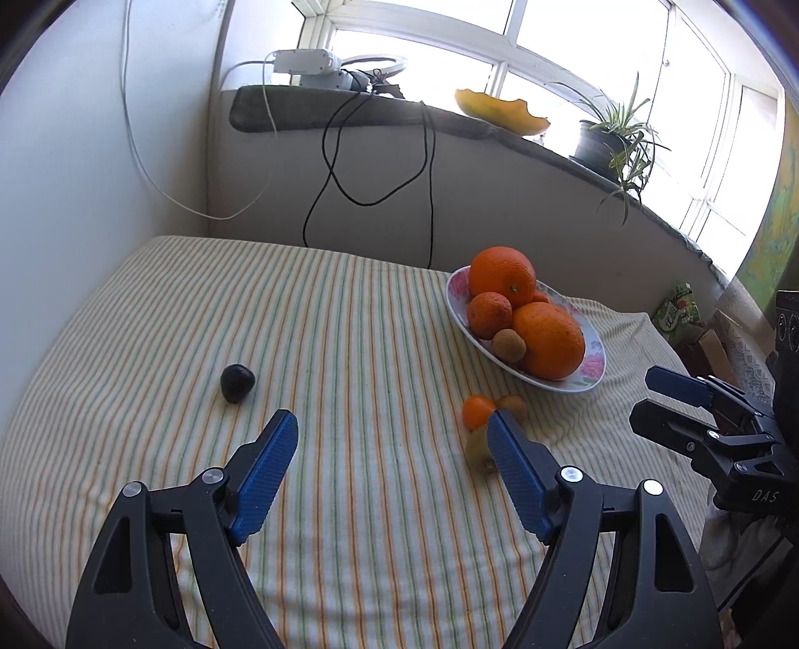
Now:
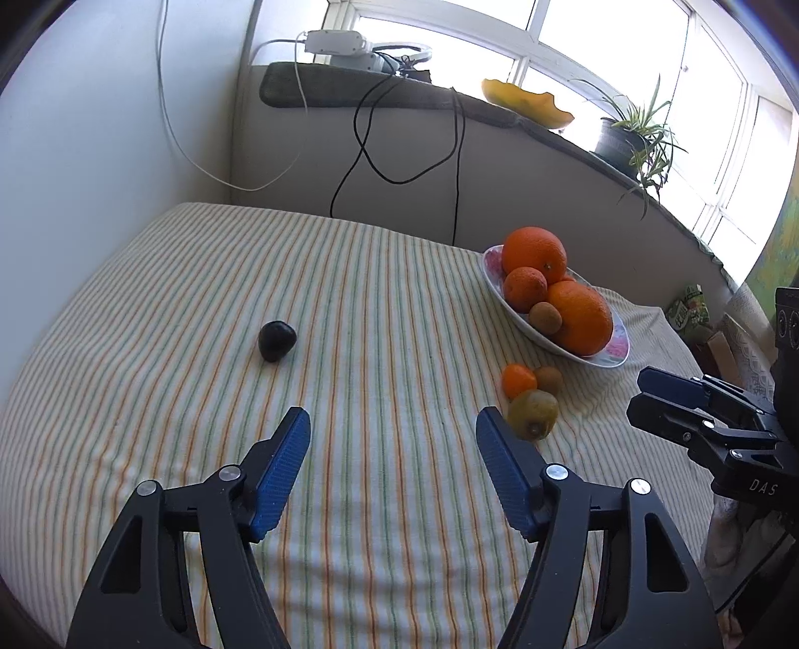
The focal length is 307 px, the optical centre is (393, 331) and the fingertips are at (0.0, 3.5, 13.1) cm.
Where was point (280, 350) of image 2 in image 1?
[241, 392]
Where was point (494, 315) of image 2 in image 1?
[460, 342]
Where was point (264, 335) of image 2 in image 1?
[225, 378]
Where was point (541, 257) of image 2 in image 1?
[506, 280]
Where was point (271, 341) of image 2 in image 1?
[231, 384]
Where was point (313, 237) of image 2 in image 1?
[279, 269]
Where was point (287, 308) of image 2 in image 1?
[250, 347]
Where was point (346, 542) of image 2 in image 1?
[300, 575]
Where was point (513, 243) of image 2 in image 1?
[478, 266]
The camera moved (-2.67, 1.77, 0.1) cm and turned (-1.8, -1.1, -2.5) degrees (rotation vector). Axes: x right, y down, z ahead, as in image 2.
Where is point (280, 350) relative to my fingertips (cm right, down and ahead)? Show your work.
Match in image 1: (241, 392)
Lens distortion: too large to triangulate
Estimated depth ≈ 17.5 cm
Right of the camera ≈ -6.8 cm
Down from the camera ≈ 1.1 cm
From the fingertips = (right, down, depth) - fingertips = (-6.8, 1.1, 17.5) - (0.0, 3.5, 13.1) = (-6.8, -2.4, 4.4) cm
Between the fingers? no
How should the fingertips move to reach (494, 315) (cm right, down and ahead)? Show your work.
Match in image 1: (460, 342)
Lens distortion: too large to triangulate
Estimated depth ≈ 27.0 cm
Right of the camera ≈ 9.2 cm
Down from the camera ≈ -1.5 cm
From the fingertips = (right, down, depth) - fingertips = (9.2, -1.5, 27.0) - (0.0, 3.5, 13.1) = (9.2, -5.0, 13.9) cm
Between the fingers? no
